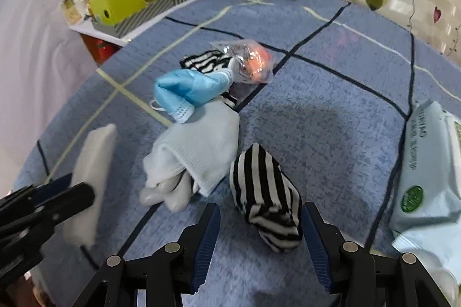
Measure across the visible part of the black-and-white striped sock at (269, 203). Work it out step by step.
Physical span ≈ 7.6 cm
Edges: (237, 158), (298, 244)
Apparent span = √((298 - 237)² + (244 - 158)²) = 105 px
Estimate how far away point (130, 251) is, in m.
0.13
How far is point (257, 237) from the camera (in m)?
0.14
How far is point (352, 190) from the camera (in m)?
0.16
